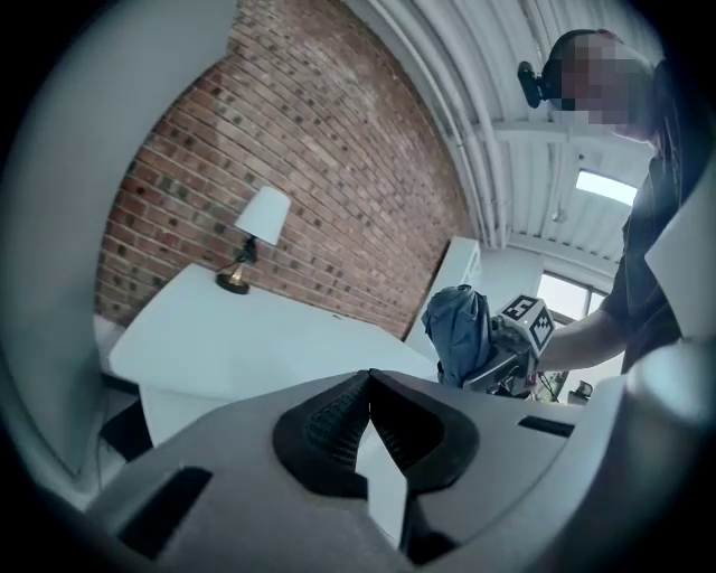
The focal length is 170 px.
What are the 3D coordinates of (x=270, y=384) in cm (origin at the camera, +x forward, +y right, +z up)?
(25.0, -16.0, -17.0)

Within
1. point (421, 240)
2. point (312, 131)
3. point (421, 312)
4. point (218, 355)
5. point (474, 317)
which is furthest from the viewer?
point (421, 312)

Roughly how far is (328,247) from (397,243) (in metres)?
0.566

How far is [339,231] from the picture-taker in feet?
2.911

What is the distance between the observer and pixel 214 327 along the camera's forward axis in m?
0.295

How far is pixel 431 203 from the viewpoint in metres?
1.338

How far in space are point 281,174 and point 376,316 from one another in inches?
43.96

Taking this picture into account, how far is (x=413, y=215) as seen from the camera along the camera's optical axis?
4.040 feet

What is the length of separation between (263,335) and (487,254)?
10.678 ft

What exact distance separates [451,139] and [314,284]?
176.3 cm

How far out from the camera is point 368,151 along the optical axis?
820 millimetres

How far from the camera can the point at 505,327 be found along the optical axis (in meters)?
0.229

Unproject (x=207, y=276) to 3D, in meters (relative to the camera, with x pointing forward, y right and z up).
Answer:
(0.488, -0.558, 0.036)

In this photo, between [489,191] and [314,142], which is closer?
[314,142]

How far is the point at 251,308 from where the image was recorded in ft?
1.591

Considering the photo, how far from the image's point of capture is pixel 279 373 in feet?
0.957

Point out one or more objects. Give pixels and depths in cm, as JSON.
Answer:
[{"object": "umbrella", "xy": [457, 332], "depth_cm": 20.5}]

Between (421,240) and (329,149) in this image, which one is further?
(421,240)
